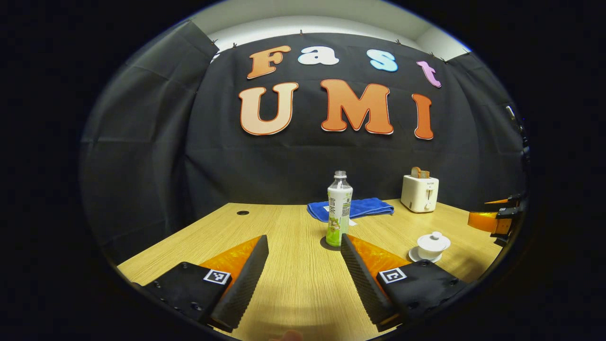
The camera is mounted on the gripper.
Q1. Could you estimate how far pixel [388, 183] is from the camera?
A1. 28 in

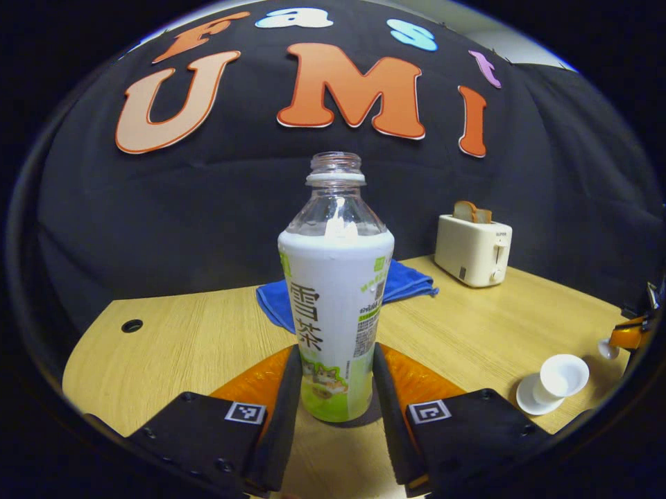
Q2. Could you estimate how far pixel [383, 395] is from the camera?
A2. 3 in

